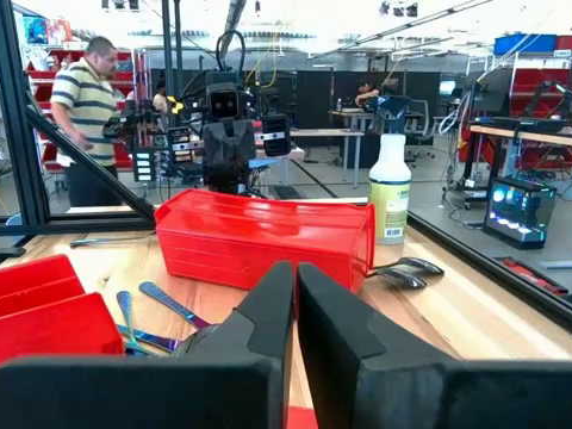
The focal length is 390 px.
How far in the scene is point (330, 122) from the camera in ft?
16.59

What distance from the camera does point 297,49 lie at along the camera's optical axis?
487.6 centimetres

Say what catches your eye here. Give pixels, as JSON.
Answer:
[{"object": "person", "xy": [85, 119]}]

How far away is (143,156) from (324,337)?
2.27 m

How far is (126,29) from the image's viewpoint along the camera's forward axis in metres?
3.97

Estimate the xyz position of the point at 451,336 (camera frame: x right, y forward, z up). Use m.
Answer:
(0.175, 0.426, -0.130)

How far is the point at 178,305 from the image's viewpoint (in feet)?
1.54

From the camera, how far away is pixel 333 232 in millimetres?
494

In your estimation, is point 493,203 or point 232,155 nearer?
point 232,155

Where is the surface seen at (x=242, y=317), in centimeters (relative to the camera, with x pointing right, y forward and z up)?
(-0.8, 7.1, -1.9)

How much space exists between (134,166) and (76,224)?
5.133 ft

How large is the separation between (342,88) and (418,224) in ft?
14.85

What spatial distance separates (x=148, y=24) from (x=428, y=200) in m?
3.61

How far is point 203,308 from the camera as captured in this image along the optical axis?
47.0 cm

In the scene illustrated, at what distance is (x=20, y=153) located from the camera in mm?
645

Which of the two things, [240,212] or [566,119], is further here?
[566,119]

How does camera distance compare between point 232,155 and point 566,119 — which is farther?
point 566,119

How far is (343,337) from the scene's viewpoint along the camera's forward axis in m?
0.07
